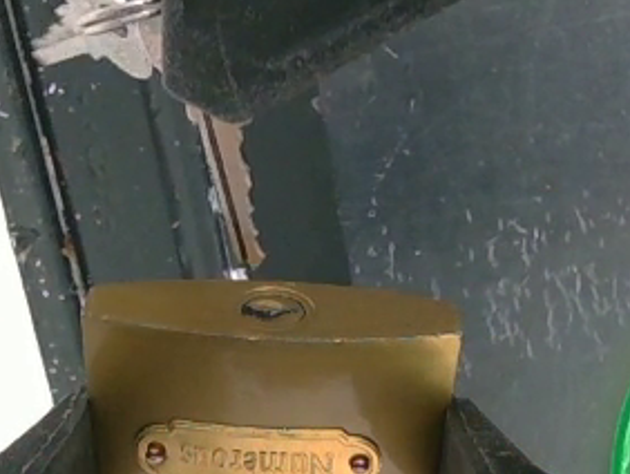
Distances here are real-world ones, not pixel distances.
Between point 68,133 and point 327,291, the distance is 9.1in.
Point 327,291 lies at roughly 5.4in from the camera.
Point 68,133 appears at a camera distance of 13.4in.
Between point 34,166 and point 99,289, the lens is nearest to point 99,289.
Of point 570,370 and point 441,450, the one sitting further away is point 570,370.
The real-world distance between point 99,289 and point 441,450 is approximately 2.3in.
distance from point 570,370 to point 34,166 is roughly 13.3in
